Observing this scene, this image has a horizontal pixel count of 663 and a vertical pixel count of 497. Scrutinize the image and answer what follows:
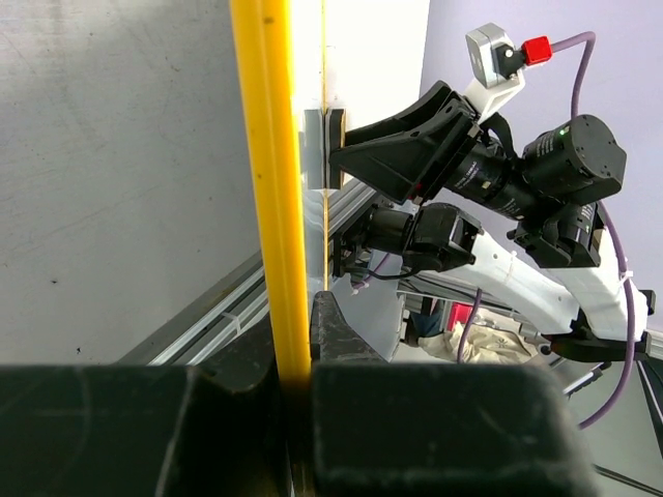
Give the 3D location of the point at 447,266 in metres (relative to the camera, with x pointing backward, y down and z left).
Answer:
(-0.527, 0.018, -0.160)

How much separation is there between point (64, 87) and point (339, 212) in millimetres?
359

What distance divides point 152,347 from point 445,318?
5.091 feet

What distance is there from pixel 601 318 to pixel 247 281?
443 mm

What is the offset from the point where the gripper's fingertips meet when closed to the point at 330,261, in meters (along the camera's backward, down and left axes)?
(-0.373, -0.005, -0.015)

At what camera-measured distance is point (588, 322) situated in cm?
52.6

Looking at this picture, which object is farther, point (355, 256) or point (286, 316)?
point (355, 256)

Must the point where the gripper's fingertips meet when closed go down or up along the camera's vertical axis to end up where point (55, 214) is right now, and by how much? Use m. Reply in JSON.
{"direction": "up", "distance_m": 0.035}

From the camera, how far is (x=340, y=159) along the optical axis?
0.373m

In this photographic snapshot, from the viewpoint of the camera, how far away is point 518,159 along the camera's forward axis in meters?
0.373

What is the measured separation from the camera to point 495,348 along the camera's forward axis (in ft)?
5.880

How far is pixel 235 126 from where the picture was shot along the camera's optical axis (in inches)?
11.50

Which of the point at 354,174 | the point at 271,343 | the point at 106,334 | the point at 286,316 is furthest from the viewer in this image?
the point at 354,174

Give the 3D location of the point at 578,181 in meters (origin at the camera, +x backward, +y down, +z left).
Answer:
(-0.337, -0.059, -0.213)

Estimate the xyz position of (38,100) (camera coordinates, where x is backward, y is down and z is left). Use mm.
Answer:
(-173, -65, 122)

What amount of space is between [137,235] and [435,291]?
0.758 meters

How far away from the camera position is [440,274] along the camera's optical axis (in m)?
0.885

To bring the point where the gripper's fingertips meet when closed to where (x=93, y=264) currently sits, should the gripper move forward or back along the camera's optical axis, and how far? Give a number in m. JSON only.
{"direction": "forward", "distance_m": 0.066}

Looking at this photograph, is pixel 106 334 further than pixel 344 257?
No

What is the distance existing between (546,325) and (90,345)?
0.565 m

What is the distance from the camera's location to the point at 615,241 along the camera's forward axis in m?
0.448

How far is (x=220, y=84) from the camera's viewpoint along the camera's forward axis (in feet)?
0.877

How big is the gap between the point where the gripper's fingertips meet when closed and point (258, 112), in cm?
10.6

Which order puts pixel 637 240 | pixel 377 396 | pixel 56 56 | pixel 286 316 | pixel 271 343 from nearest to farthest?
pixel 377 396 → pixel 286 316 → pixel 271 343 → pixel 56 56 → pixel 637 240

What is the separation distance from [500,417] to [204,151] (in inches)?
10.59

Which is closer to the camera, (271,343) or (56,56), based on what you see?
(271,343)

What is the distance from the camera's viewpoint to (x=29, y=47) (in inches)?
6.51
